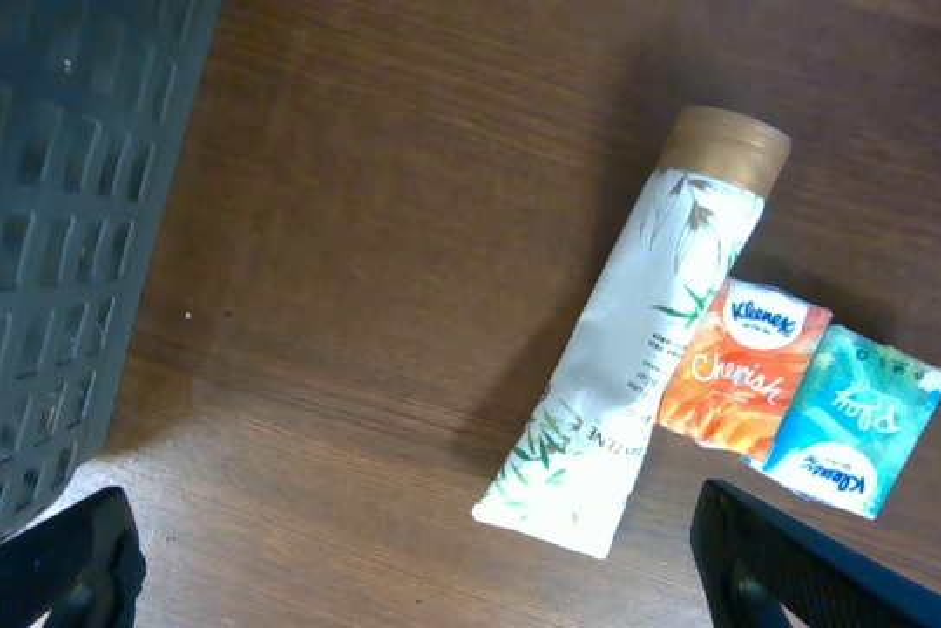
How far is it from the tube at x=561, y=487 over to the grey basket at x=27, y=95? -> 25.5 centimeters
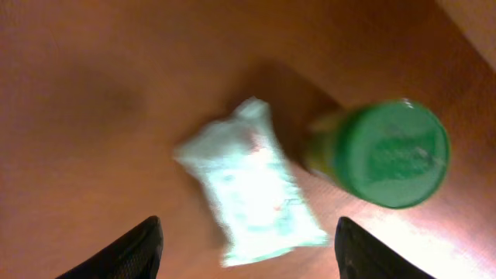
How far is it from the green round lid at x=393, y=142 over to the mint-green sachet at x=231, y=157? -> 10.6 centimeters
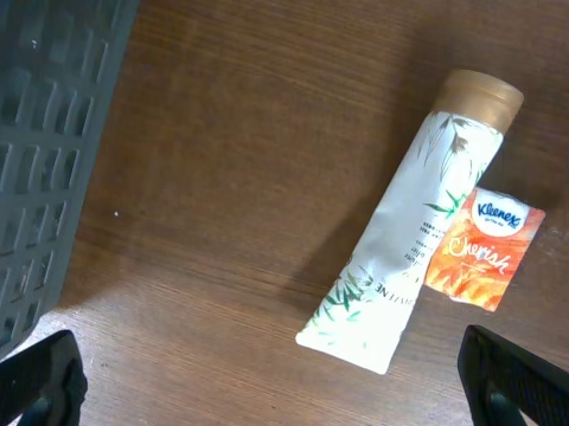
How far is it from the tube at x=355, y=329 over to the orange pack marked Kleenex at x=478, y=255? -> 9.7 centimeters
